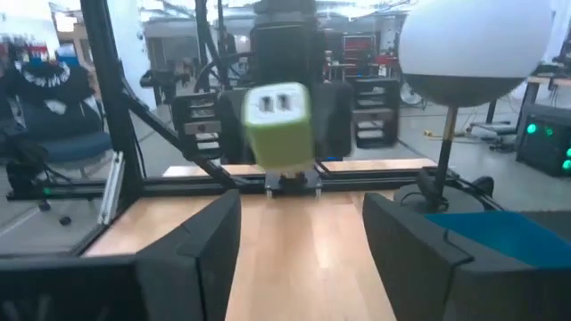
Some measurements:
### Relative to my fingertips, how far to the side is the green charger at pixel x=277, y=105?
left 15 millimetres

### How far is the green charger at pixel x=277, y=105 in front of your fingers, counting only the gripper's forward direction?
51 millimetres

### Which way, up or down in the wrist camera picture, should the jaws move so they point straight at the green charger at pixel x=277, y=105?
up

